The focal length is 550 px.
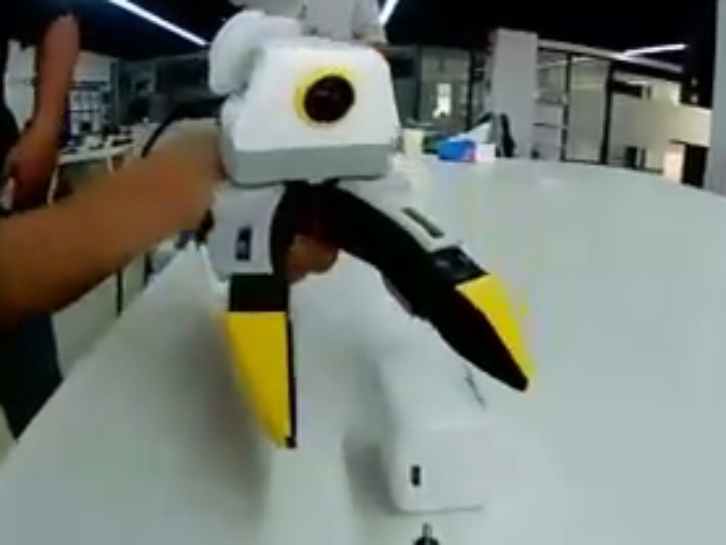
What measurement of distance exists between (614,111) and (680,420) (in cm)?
636.3

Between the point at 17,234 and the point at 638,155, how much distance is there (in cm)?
650.6

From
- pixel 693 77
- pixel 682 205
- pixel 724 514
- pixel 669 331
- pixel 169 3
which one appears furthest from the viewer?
pixel 169 3

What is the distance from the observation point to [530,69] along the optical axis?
619.5 centimetres

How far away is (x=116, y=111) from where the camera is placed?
5.866 metres

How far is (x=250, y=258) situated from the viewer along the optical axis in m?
0.213

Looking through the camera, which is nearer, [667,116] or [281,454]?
[281,454]

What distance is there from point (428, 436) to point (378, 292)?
24.1 cm

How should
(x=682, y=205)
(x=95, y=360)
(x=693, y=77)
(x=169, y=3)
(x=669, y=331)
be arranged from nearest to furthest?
(x=95, y=360) < (x=669, y=331) < (x=682, y=205) < (x=693, y=77) < (x=169, y=3)

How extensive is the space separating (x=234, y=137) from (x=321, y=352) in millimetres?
126

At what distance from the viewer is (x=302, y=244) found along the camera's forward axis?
26.8 centimetres

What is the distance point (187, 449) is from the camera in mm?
203

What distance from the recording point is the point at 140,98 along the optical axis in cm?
583.6

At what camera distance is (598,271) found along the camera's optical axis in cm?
46.8

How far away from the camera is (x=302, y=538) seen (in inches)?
6.18

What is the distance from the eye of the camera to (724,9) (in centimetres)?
262.8

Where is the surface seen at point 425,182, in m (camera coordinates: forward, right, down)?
(1.032, 0.116, -0.172)

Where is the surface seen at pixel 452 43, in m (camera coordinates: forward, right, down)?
(6.225, 0.991, -2.807)

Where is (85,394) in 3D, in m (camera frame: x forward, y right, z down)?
(0.247, -0.140, 0.055)

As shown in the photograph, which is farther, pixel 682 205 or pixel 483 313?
pixel 682 205

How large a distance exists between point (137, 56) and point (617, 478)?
674.1cm

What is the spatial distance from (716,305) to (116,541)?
43.9 cm

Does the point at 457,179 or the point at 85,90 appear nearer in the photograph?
the point at 457,179
